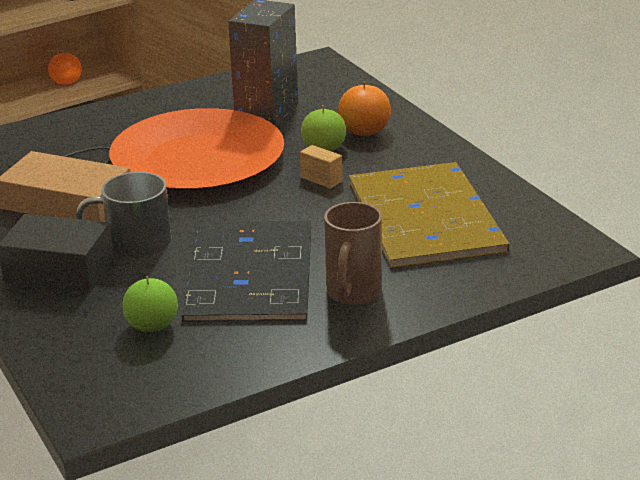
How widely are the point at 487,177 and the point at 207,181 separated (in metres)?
0.399

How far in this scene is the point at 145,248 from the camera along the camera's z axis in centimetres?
170.6

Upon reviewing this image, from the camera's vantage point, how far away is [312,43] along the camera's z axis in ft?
15.510

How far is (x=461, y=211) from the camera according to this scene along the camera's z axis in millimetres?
1764

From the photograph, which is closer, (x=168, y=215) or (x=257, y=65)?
(x=168, y=215)

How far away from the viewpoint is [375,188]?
182.4 cm

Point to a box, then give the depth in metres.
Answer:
(56, 252), 1.620 metres

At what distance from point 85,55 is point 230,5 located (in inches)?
22.64

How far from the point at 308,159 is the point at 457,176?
0.212m

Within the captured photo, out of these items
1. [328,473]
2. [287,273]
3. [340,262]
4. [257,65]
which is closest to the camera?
[340,262]

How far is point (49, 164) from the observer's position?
6.034 feet

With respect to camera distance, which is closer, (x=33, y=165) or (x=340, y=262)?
(x=340, y=262)

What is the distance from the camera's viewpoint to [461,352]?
3100mm

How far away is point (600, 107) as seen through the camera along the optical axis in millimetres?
4216

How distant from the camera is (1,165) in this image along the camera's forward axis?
6.363 ft

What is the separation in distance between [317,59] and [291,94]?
204 mm

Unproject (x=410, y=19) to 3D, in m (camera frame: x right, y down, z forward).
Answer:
(0.338, -0.824, 4.901)

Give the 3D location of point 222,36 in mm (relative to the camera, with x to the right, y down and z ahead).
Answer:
(-201, -420, 2707)
